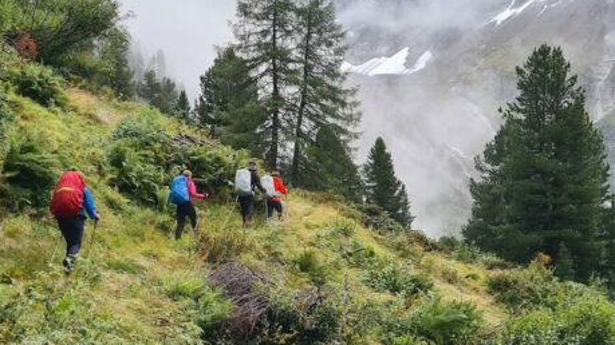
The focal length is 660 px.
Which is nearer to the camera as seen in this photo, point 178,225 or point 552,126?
point 178,225

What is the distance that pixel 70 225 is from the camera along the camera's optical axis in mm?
9496

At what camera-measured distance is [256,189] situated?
17.4 m

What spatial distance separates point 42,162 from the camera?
11772 mm

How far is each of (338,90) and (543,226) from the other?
1162cm

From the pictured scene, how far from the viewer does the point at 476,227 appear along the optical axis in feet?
137

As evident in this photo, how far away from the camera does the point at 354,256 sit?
1642cm

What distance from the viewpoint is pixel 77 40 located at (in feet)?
97.5

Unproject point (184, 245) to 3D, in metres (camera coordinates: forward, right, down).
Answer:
(12.68, -2.40, 1.43)

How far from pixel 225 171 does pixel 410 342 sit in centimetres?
871

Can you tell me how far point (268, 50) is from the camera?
31.8 meters

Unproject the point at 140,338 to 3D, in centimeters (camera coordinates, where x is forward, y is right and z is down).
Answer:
(621, -162, 161)

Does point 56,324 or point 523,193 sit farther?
point 523,193

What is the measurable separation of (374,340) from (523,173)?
22.1 metres

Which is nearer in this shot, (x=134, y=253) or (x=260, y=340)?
(x=260, y=340)

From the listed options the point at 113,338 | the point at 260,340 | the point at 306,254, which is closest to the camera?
the point at 113,338

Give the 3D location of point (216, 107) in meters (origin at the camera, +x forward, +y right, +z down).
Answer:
(47.03, -6.51, -4.56)

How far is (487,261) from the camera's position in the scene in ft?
76.7

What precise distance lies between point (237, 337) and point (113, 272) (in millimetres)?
2689

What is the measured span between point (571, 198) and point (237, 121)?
15.4 metres

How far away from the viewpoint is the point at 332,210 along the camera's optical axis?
2147cm

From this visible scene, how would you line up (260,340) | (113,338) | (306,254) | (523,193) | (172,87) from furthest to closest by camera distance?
(172,87), (523,193), (306,254), (260,340), (113,338)

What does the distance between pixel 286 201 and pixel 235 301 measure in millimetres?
12621
